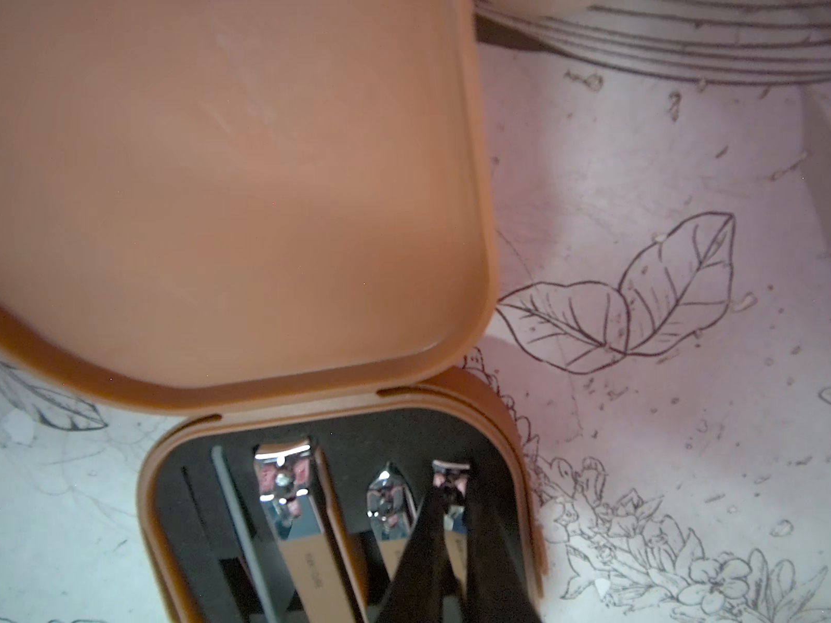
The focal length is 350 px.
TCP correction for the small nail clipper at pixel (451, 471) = Left 0.2 cm; up 1.2 cm
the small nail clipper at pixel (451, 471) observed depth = 9.0 cm
